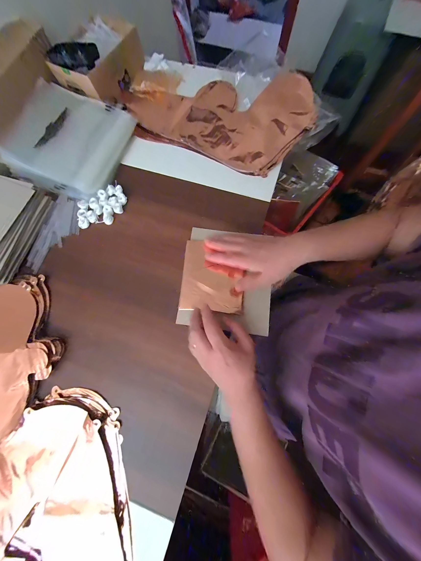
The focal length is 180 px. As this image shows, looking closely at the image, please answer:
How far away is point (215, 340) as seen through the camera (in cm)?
25.5

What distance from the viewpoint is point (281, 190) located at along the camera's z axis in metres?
0.719

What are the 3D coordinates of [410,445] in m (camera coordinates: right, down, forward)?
(0.157, 0.130, 0.142)

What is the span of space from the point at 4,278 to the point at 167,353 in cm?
34.5

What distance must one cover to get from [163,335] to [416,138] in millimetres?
964

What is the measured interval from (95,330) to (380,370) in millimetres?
415

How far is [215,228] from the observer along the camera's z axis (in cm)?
37.3

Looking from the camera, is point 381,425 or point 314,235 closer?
point 381,425

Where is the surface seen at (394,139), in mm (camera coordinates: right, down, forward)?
(606, -464, 595)

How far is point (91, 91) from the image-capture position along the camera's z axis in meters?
0.406

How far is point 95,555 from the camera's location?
0.322 m

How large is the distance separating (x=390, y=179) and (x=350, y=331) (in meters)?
0.750

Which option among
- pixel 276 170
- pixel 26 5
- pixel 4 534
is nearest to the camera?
pixel 4 534

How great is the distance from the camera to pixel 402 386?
162 millimetres

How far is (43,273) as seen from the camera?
0.359m

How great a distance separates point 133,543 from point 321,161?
1.086 meters

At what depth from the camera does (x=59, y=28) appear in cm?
58.5

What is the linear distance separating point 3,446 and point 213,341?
378 mm

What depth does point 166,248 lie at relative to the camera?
371 millimetres

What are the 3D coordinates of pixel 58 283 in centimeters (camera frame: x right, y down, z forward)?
(-30.0, 0.7, 35.8)

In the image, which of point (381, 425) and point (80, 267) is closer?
point (381, 425)

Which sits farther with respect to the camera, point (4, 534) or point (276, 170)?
point (276, 170)

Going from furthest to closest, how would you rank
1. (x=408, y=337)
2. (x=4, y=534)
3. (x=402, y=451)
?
(x=4, y=534)
(x=408, y=337)
(x=402, y=451)
